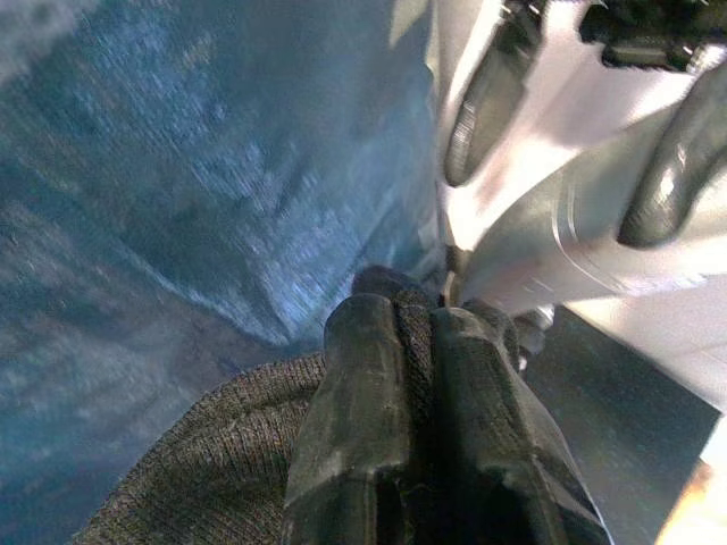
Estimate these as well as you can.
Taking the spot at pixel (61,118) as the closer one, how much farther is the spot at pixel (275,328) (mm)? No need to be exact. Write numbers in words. One hundred seventy-three millimetres.
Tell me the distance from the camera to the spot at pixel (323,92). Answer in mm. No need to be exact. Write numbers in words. Two hundred sixty-seven millimetres.
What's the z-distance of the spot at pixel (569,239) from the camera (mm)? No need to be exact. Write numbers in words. Three hundred twelve millimetres.
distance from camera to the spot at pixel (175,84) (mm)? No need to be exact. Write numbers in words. One hundred seventy-nine millimetres.
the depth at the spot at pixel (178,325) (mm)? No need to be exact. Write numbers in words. Two hundred thirty-nine millimetres.
